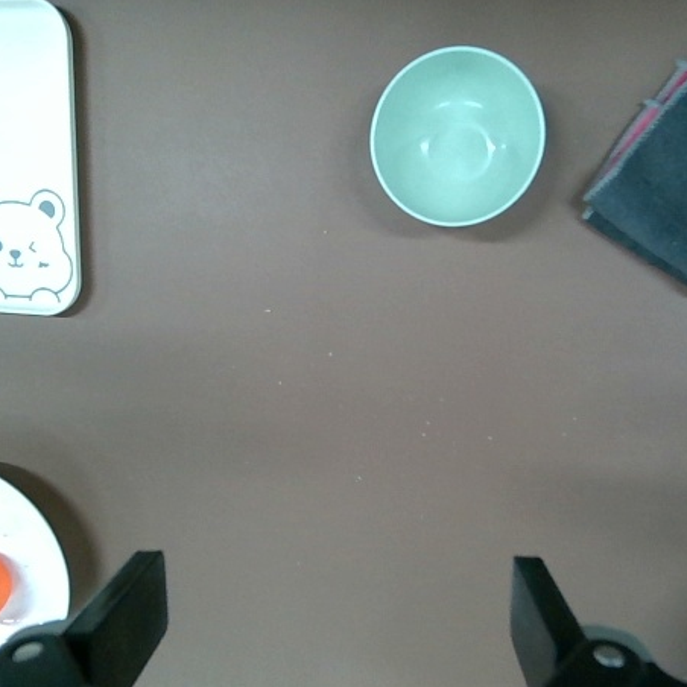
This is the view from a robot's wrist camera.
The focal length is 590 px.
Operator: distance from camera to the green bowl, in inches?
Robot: The green bowl is at a depth of 17.4 inches.
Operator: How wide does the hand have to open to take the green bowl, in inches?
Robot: The green bowl measures 4.7 inches across.
